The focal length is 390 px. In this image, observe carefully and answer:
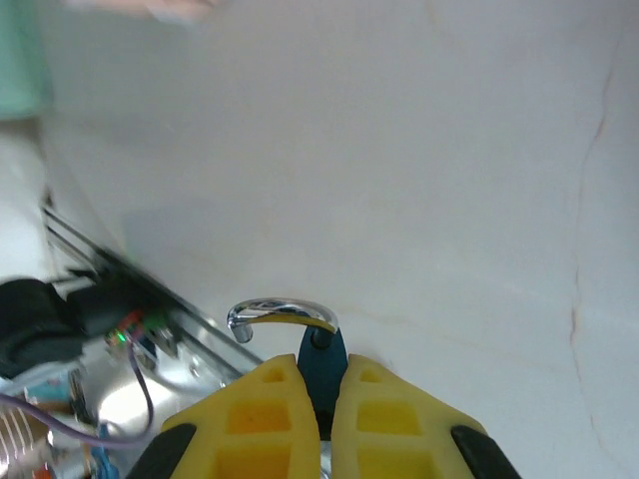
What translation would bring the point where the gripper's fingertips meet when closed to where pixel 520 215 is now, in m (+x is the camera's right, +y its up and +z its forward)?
(0.083, 0.044, 0.068)

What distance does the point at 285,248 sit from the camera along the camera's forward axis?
0.268 meters

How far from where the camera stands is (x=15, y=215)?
0.625m

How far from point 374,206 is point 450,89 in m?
0.068

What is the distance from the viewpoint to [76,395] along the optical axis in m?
0.809

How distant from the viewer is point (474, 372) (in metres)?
0.195

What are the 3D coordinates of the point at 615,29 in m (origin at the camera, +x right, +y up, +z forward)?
(0.098, 0.069, 0.129)

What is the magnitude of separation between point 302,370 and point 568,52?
143 millimetres

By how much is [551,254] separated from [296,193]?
0.475ft

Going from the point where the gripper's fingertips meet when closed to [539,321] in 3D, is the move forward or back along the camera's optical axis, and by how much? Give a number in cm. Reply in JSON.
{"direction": "forward", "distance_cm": 7.3}

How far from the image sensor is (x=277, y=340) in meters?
0.302

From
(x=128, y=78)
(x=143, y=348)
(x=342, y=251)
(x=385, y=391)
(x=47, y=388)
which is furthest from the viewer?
(x=47, y=388)

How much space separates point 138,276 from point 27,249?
1.113 feet

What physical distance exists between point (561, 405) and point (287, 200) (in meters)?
0.181

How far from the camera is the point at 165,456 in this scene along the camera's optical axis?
5.5 cm

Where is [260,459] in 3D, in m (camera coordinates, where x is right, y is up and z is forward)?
(-0.009, -0.034, 0.059)

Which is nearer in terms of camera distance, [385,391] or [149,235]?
[385,391]

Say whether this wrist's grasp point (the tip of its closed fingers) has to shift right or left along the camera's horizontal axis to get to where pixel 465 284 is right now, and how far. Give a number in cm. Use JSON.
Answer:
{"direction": "right", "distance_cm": 6.9}

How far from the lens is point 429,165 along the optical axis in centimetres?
18.3

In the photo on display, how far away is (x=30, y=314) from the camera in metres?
0.362

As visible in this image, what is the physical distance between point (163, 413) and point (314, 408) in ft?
1.741

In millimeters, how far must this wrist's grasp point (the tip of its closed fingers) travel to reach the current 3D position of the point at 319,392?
21

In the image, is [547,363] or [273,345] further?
[273,345]

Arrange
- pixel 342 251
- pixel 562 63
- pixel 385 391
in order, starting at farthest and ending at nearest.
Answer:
pixel 342 251 > pixel 562 63 > pixel 385 391

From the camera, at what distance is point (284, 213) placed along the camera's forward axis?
0.259m

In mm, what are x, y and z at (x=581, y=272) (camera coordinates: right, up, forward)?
(103, -13, 152)

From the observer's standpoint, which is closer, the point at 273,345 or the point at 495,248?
the point at 495,248
